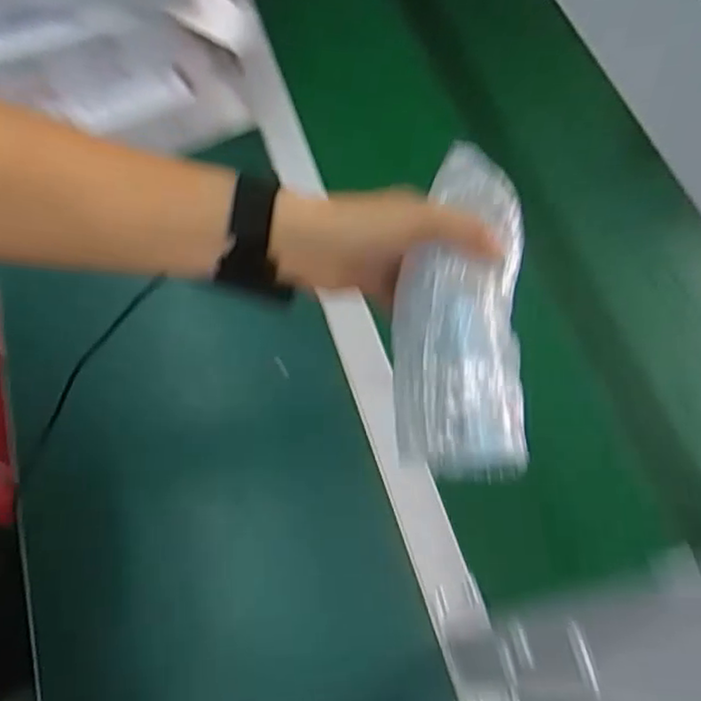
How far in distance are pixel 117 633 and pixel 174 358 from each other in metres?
0.25

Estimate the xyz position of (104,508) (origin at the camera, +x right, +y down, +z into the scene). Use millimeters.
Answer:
(-230, 147, 605)

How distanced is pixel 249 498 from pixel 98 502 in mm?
141

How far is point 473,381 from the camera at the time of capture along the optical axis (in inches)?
14.26

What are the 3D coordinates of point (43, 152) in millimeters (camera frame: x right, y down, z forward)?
(-157, -101, 330)

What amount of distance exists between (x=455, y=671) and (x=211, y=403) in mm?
325

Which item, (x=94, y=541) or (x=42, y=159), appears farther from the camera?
(x=94, y=541)

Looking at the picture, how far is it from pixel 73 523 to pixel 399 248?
0.41 metres

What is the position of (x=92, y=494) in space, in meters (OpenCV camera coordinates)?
(-0.240, 0.134, 0.603)

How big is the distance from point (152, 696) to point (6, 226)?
414 mm

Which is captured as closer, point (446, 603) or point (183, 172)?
point (183, 172)

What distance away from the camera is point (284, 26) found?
1.04 meters

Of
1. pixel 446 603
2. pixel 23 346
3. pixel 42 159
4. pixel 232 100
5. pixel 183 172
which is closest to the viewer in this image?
pixel 42 159

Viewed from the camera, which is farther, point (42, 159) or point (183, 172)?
point (183, 172)

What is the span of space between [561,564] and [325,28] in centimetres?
85.2

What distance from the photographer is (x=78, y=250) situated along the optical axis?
1.160 ft

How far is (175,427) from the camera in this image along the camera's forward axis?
636mm

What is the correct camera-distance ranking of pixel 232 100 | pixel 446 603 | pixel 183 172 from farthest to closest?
pixel 232 100, pixel 446 603, pixel 183 172

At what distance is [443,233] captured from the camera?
385mm

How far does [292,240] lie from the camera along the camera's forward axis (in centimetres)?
38.1

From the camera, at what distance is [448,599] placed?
0.53 meters

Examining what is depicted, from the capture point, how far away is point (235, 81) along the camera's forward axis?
0.70 meters

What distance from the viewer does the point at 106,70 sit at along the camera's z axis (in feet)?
2.06
